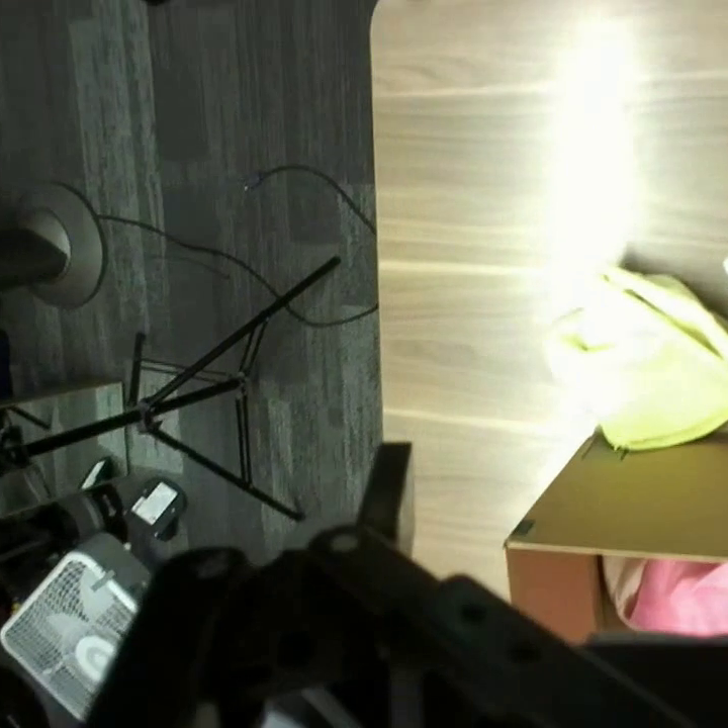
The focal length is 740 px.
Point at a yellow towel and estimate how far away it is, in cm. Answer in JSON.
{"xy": [648, 357], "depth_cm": 67.3}
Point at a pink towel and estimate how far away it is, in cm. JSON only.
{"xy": [702, 600], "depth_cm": 67.2}
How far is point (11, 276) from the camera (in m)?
1.855
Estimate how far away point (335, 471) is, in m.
1.799
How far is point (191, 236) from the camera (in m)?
1.818
